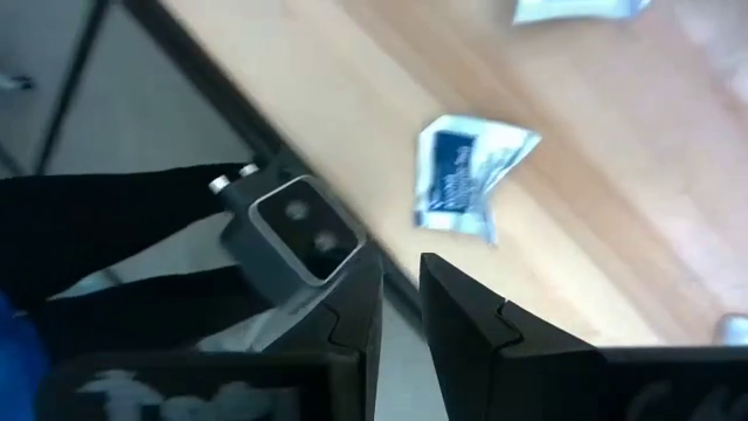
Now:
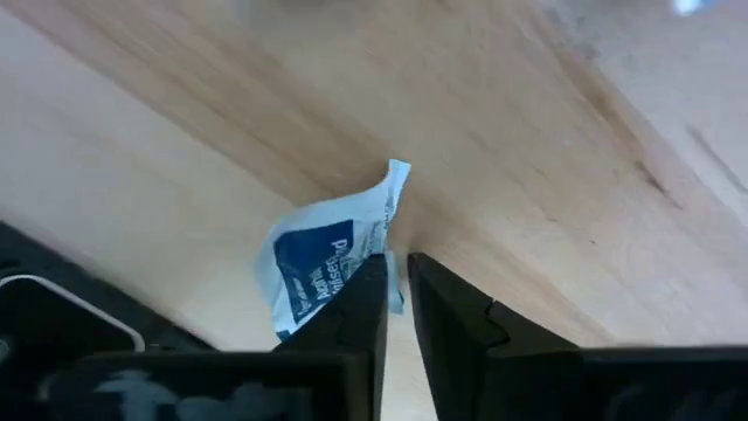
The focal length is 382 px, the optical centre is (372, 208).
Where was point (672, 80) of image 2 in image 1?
out of view
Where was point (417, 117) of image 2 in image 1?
[610, 109]
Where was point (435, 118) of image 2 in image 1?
[622, 111]
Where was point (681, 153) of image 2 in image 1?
out of view
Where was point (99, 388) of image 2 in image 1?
on the gripper
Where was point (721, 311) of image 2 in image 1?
out of view
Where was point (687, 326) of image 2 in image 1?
out of view
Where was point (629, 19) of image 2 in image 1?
out of view
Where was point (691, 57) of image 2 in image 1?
out of view
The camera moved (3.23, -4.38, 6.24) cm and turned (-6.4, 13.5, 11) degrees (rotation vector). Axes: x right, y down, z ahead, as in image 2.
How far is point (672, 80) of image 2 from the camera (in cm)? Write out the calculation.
Match in image 1: out of view, so can't triangulate
Depth by eye ≈ 7.4 cm
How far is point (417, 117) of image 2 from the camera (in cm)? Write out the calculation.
Match in image 1: (610, 109)
Lens distortion: small
Corrected for the turn = (610, 109) rotated by (6.4, -13.5, -11) degrees = (482, 42)
Disparity in y = 42 − 117 = -75 px
Pixels from centre = 42 − 208 = -166 px
Depth = (focal length × move down − pixels from centre × move ahead) / disparity = (382 × (-4.38) − (-166) × 6.24) / (-75) = (-1673.16 − (-1035.84)) / (-75) = -637.32 / (-75) = 8.5 cm
